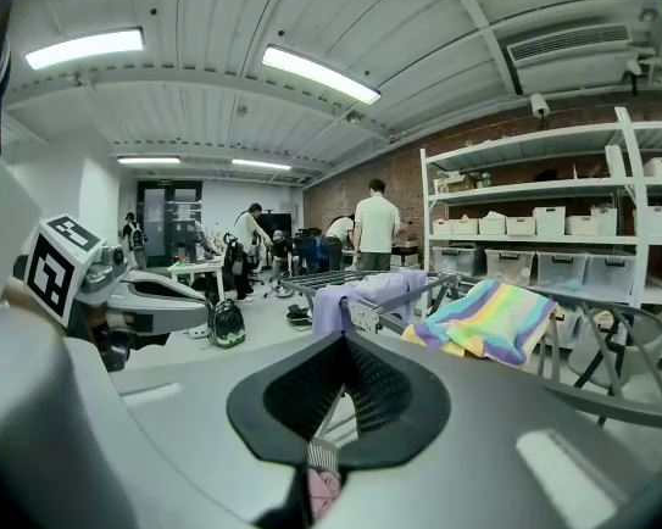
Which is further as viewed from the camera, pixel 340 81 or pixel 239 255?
pixel 239 255

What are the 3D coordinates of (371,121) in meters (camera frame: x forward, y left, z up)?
(2.357, -0.616, 2.255)

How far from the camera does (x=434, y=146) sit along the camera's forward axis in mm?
2061

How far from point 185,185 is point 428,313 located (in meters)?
6.071

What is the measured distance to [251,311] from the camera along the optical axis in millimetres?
2547

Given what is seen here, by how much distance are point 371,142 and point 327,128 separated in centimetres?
98.8

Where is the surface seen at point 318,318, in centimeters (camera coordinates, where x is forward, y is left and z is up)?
(52.9, 3.6, -15.7)

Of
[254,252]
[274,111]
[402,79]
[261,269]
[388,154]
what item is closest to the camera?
[402,79]

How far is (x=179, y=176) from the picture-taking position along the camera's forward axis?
361.0 cm

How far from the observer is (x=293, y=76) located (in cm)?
144.3

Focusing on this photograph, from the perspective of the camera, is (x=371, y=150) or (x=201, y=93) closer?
(x=201, y=93)

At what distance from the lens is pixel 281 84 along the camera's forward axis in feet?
5.139

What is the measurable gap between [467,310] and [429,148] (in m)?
2.782

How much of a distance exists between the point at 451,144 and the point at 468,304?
2.597 m

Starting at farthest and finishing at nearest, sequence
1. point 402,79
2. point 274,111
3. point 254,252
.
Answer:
point 254,252, point 274,111, point 402,79

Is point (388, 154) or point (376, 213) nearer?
point (376, 213)

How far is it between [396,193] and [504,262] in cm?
203.0

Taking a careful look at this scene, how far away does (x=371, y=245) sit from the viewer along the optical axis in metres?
2.068

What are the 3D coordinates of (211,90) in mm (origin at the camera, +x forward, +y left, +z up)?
(1468, 1537, 2064)

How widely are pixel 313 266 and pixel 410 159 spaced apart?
93.42 inches

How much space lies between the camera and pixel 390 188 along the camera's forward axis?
287.0cm

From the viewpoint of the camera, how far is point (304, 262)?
10.425 ft

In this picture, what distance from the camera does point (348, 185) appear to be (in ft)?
12.541
